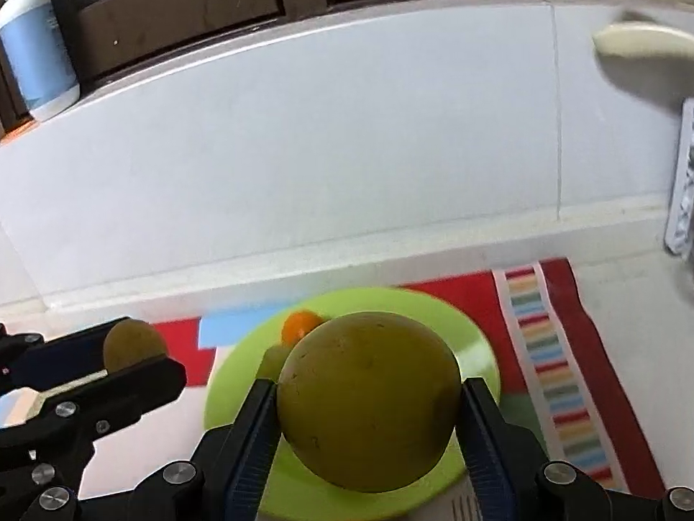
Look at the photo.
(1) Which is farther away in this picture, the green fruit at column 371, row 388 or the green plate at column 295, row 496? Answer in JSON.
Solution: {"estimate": "green plate"}
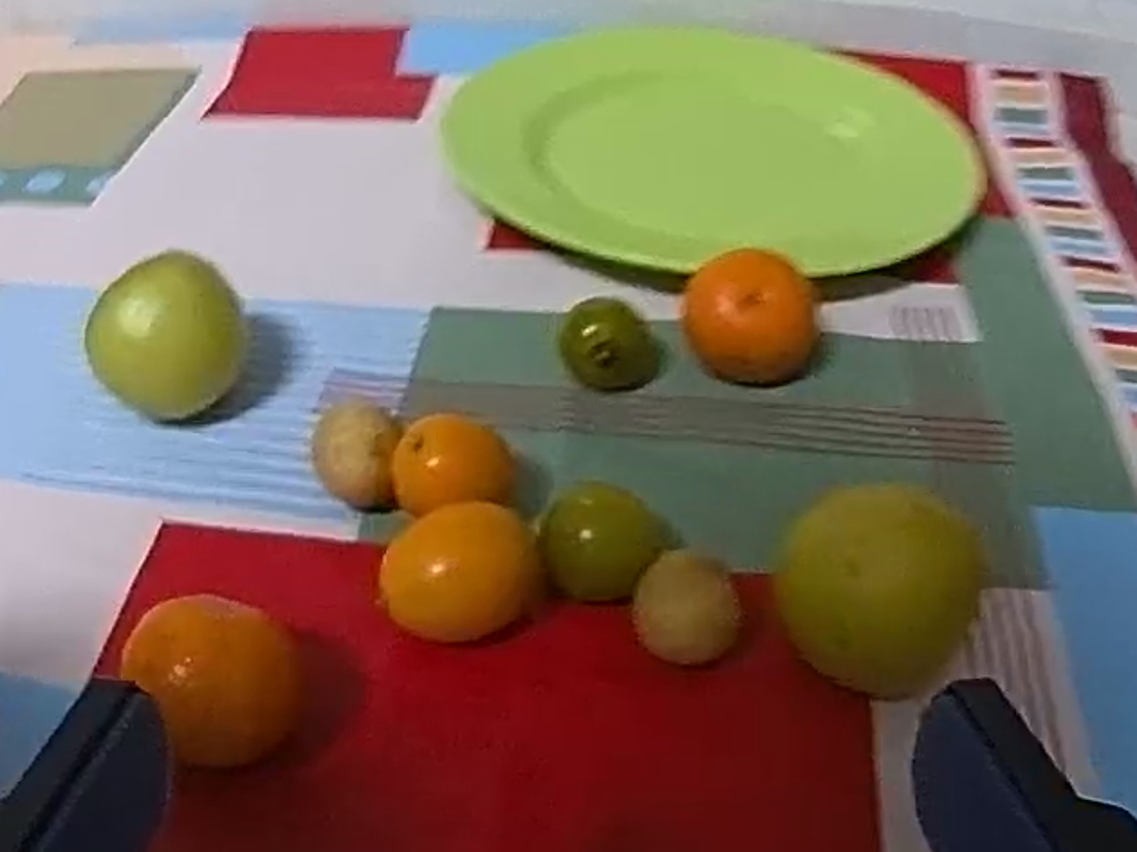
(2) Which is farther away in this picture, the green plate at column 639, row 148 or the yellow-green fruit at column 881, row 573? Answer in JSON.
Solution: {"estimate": "green plate"}
